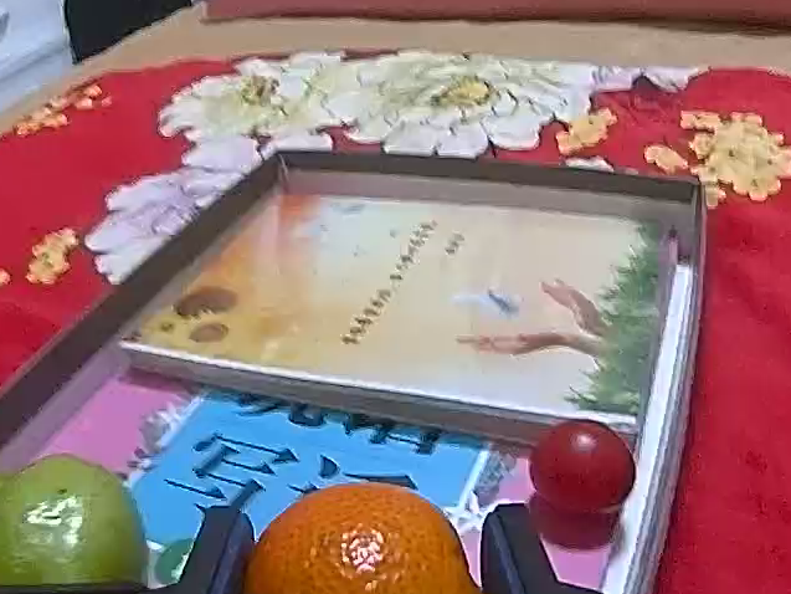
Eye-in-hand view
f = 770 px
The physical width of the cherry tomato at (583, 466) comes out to 3 centimeters.
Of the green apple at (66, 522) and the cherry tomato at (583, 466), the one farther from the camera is the cherry tomato.
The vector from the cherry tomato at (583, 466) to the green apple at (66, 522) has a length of 14 centimeters.
